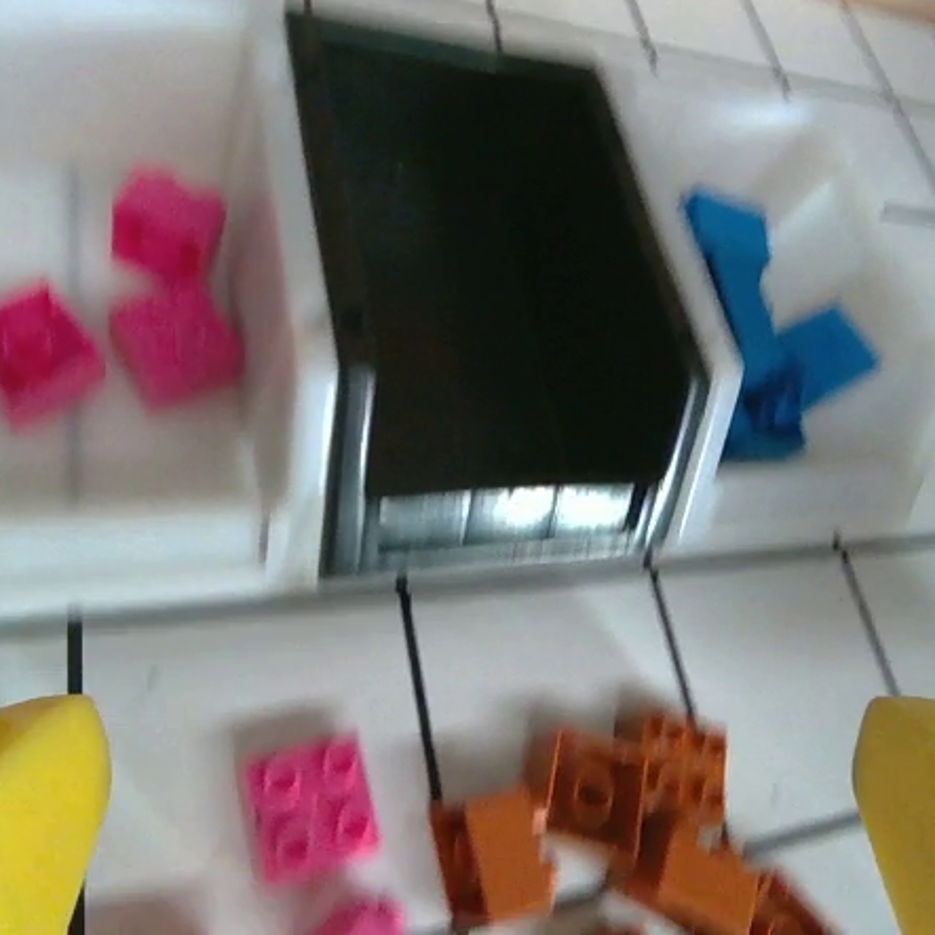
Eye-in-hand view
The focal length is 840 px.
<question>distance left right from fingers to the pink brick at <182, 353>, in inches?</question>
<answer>I'd say 3.6 inches to the left.</answer>
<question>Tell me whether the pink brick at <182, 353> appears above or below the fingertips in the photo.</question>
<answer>The pink brick at <182, 353> appears above the fingertips in the photo.</answer>
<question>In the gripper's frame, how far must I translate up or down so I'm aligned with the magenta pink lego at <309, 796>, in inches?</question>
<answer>Move 4.4 inches down.</answer>
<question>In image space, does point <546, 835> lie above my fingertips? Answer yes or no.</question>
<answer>No.</answer>
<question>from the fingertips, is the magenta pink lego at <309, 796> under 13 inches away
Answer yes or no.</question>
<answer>Yes.</answer>
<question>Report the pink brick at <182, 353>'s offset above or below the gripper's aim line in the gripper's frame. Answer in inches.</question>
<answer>Go 0.9 inches down.</answer>
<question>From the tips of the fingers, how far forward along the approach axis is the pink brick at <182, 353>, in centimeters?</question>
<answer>17.6 centimeters from the fingertips.</answer>
